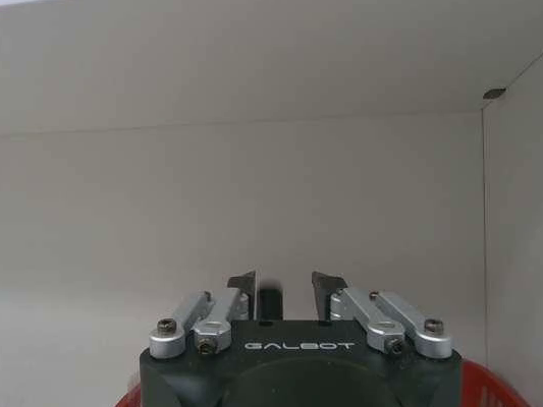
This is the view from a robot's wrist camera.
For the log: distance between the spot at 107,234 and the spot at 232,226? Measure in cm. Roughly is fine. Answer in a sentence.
The segment joining the spot at 107,234 and the spot at 232,226 has a length of 14 centimetres.

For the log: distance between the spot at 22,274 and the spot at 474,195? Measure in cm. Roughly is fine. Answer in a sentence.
The segment joining the spot at 22,274 and the spot at 474,195 has a length of 46 centimetres.

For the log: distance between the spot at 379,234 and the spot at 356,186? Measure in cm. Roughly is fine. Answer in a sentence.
The segment joining the spot at 379,234 and the spot at 356,186 has a length of 5 centimetres.

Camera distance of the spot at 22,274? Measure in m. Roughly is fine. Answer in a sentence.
The z-distance from the camera to the spot at 22,274 is 0.44 metres.

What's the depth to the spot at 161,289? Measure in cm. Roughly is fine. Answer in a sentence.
The estimated depth of the spot at 161,289 from the camera is 40 centimetres.

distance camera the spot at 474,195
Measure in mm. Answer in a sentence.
Looking through the camera, the spot at 474,195 is about 332 millimetres away.

